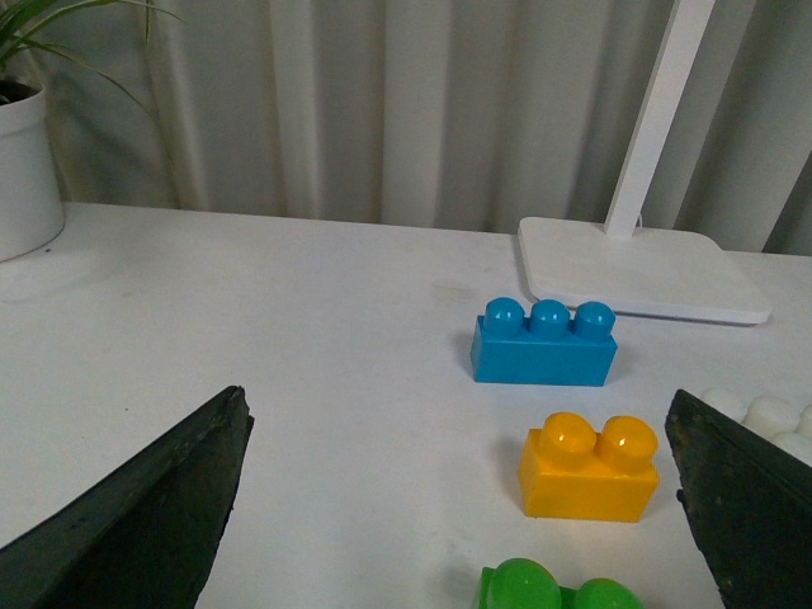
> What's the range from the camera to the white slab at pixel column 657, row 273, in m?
0.488 m
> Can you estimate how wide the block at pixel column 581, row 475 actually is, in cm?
6.8 cm
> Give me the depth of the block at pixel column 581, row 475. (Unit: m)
0.256 m
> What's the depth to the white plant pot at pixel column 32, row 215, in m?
0.472 m
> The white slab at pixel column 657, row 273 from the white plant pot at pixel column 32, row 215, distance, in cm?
59.8 cm
